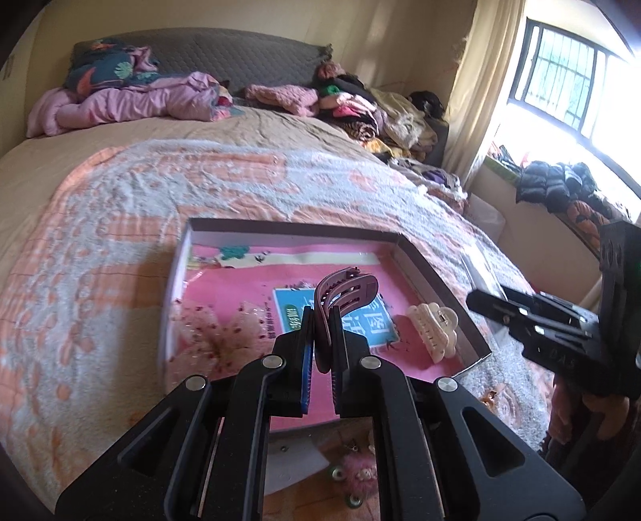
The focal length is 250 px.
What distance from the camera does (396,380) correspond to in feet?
0.212

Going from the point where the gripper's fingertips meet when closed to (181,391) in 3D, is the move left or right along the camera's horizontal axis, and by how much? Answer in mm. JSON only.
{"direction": "left", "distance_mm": 41}

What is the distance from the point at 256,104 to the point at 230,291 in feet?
5.216

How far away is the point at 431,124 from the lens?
1.615 m

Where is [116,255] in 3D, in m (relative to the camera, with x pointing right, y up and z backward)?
(-0.236, 0.000, -0.215)

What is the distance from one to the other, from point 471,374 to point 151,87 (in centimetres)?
137.3

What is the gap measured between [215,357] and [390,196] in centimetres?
56.2

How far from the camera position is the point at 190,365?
0.135 meters

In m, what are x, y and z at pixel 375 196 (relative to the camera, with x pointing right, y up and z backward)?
(0.133, 0.141, -0.568)

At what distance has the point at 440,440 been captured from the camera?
0.047 m

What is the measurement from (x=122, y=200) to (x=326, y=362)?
396 mm

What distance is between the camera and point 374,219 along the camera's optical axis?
457 mm

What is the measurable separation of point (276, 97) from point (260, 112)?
0.186 m

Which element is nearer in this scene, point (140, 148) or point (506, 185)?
point (140, 148)

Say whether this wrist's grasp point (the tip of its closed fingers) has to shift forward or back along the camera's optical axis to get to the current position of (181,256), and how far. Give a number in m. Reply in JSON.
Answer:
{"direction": "forward", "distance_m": 0.087}

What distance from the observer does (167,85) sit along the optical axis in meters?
0.741

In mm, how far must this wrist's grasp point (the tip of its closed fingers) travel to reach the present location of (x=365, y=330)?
124

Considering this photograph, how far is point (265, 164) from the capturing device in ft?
1.752

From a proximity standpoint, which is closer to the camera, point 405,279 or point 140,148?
point 405,279

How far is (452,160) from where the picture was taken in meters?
1.553

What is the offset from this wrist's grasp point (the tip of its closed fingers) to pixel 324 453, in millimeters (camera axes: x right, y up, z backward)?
(4, -109, -6)

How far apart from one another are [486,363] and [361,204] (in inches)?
14.89

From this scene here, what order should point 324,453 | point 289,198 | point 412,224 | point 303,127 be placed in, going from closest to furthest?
1. point 324,453
2. point 289,198
3. point 412,224
4. point 303,127

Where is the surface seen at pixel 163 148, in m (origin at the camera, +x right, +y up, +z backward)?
(-0.373, 0.256, -0.465)

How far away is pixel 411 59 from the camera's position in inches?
70.63

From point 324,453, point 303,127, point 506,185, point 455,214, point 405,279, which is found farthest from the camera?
point 506,185

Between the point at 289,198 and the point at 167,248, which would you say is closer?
the point at 167,248
